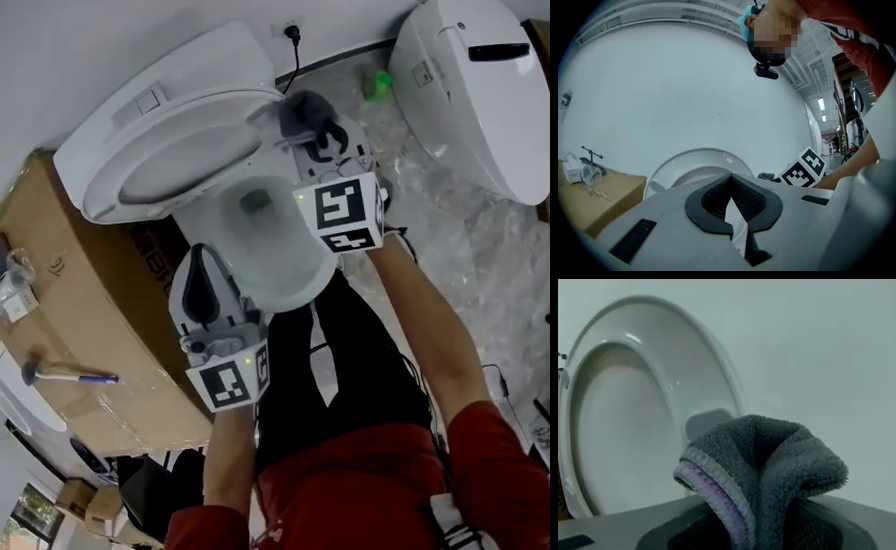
**which one closer to camera, point <621, 361> or point <849, 416>?**
point <849, 416>

**Could you tell me how far apart point <858, 313> and point <818, 401> really are? Give it in mm. Just the number.**
73

**How far back from the lens is point <810, 396>? Give it in mm. Just the number.**
109

**From this vantage point, how far off is point <884, 348>? Give it in mm. Just the number.**
84

**How far away from the viewer does point <858, 313> sit? Give it in mm. Just the number.**
89

